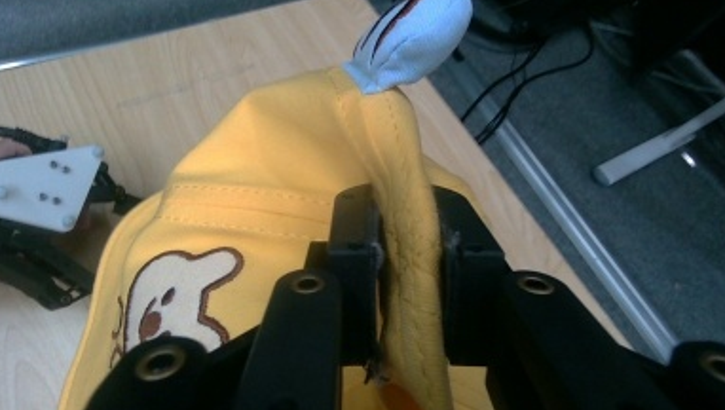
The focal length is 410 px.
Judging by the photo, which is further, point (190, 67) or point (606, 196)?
point (606, 196)

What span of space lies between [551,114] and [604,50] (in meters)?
0.473

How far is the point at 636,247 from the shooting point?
123.4cm

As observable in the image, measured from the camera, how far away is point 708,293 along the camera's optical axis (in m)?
1.219

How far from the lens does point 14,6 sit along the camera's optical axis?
1122 mm

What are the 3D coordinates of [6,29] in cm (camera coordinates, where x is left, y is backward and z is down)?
(96.3, -109.1, -47.5)

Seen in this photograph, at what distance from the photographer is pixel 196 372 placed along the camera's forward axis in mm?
55

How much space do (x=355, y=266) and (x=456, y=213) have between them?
0.029m

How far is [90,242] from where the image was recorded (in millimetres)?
345

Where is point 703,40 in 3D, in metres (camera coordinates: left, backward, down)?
(-1.346, -1.638, -0.649)

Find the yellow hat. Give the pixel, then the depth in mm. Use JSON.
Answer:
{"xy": [268, 204], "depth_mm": 125}

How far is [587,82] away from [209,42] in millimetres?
1460

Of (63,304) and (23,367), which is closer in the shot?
(63,304)

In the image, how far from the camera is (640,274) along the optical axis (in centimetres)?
119.6

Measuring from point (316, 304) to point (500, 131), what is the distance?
1.351 meters

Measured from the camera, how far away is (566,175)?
1.297 meters

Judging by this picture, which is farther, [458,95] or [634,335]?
[458,95]

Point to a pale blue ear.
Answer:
(414, 37)

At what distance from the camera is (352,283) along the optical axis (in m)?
0.078
